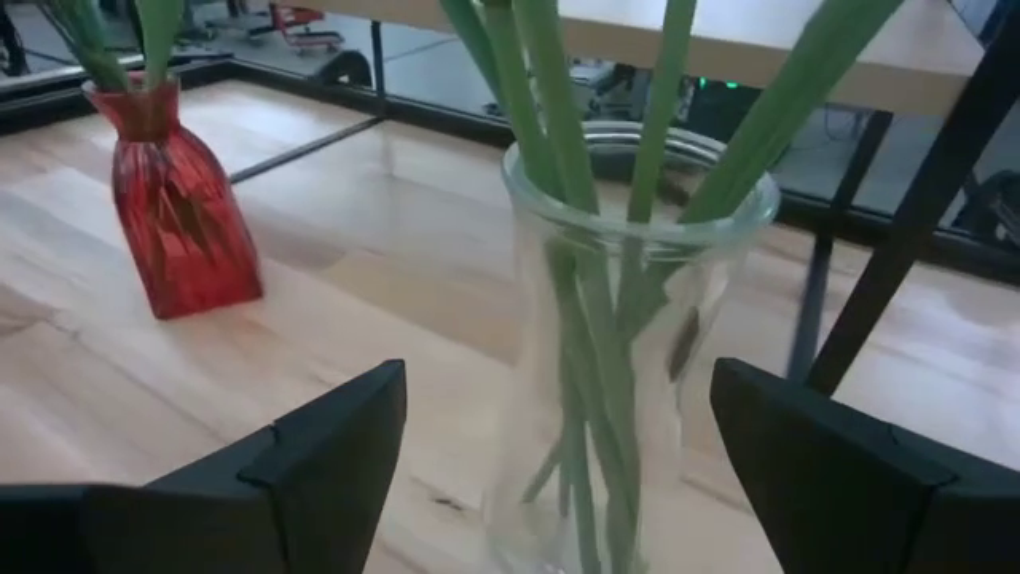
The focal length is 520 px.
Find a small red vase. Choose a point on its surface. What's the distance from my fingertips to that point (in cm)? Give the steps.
Where the fingertips would meet: at (562, 378), depth ≈ 10.9 cm
Small red vase: at (185, 231), depth ≈ 24.5 cm
Forward = object depth − fingertip depth = 24.5 − 10.9 = 13.6 cm
Right of the fingertips ≈ -16.6 cm
Down from the fingertips ≈ -4.6 cm
Total distance = √(forward² + right² + down²) = √(13.6² + (-16.6)² + (-4.6)²) = 21.9 cm
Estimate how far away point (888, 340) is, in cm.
27.3
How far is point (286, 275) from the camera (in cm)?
30.0
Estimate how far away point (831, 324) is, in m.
0.282
